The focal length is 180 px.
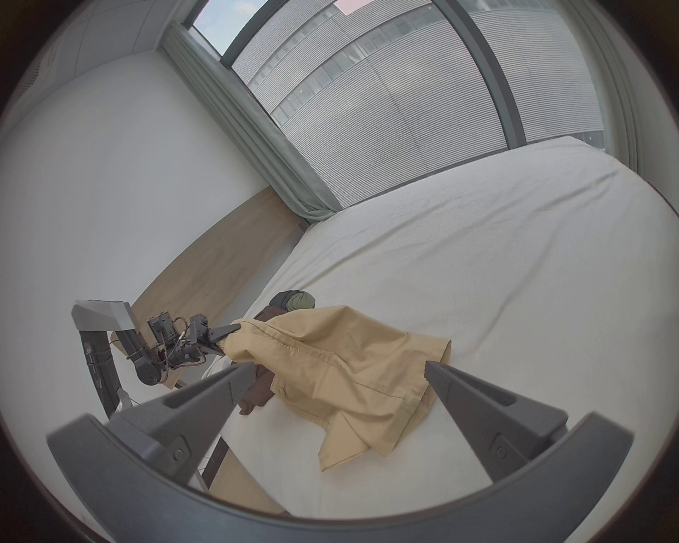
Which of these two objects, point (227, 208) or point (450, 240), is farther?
point (227, 208)

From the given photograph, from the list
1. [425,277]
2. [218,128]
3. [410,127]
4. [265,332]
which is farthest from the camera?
[218,128]

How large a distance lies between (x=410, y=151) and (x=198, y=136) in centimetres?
150.9

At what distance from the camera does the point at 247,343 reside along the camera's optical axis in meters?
0.316

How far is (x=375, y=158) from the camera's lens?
1105mm

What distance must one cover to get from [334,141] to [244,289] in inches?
44.70

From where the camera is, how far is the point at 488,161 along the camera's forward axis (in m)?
0.691

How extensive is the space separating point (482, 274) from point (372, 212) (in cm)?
73.9

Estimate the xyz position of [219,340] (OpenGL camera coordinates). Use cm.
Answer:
(-24.3, -13.8, -32.1)

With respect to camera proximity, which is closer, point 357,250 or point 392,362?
point 392,362

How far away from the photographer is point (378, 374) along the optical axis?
10.33 inches

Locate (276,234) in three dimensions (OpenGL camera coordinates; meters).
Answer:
(-0.454, 0.278, -1.279)

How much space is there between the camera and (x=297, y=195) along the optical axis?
4.280 ft

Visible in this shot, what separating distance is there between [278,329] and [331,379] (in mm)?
146

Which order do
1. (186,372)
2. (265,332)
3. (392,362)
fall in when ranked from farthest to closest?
(186,372), (265,332), (392,362)

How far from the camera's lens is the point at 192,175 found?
91.2 centimetres

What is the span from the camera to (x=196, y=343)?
0.280 metres

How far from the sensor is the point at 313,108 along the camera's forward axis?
96.0 cm

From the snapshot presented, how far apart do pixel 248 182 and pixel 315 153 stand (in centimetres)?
55.0

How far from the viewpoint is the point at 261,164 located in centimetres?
118.6

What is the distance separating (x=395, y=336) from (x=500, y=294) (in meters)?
0.230

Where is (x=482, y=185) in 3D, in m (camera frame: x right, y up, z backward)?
(0.571, 0.348, -0.573)

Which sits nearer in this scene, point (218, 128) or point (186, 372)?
point (186, 372)
